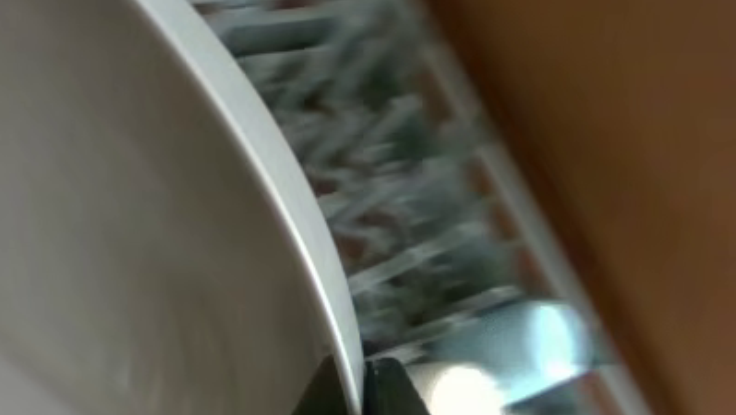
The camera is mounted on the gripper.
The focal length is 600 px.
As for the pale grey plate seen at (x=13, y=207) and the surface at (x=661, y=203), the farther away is the surface at (x=661, y=203).
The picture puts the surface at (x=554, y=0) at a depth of 26 in.
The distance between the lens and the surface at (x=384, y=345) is 18 in.
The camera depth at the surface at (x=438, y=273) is 20 in.
